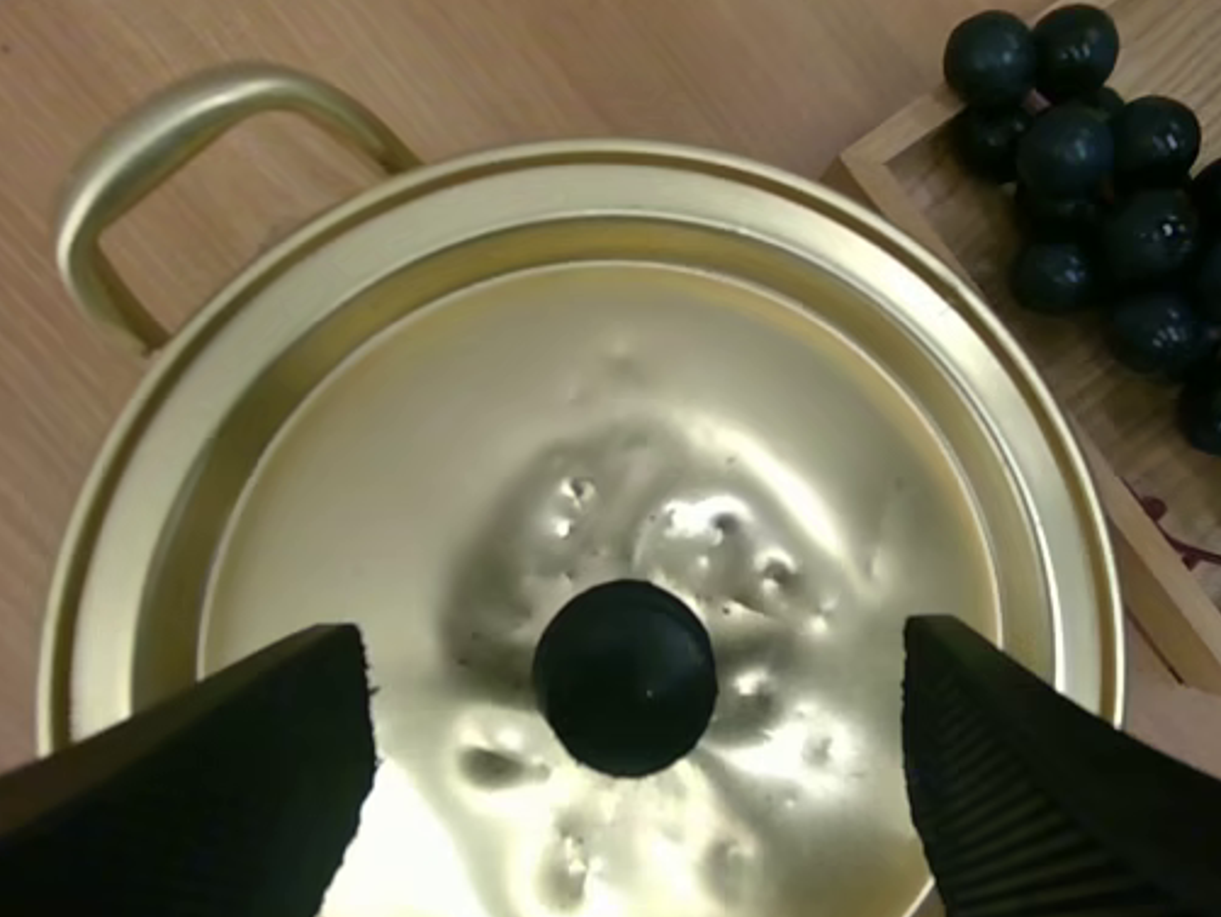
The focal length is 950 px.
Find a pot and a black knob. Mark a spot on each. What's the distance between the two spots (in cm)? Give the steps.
Pot: at (533, 375), depth ≈ 15.6 cm
Black knob: at (623, 679), depth ≈ 13.6 cm
Difference across the image ≈ 4.8 cm
Depth difference = 15.6 − 13.6 = 2.0 cm
Straight-line distance = √(difference across the image² + depth difference²) = √(4.8² + 2.0²) = 5.2 cm
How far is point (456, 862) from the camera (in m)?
0.146
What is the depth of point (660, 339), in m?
0.160
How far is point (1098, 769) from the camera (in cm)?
7.5
